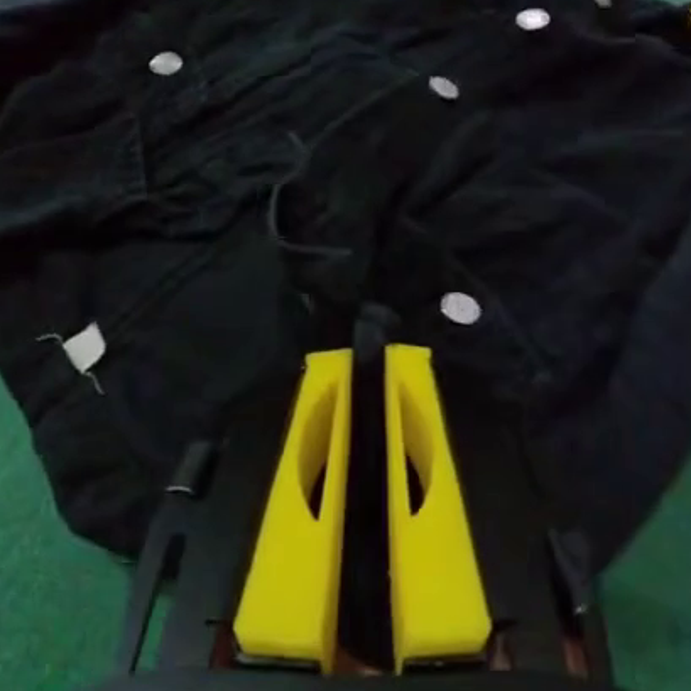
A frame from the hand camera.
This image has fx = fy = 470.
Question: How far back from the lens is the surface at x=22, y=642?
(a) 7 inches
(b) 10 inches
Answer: (a)

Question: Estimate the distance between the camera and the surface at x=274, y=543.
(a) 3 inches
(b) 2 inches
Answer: (a)

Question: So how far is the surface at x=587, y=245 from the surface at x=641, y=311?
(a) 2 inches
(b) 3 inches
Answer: (a)

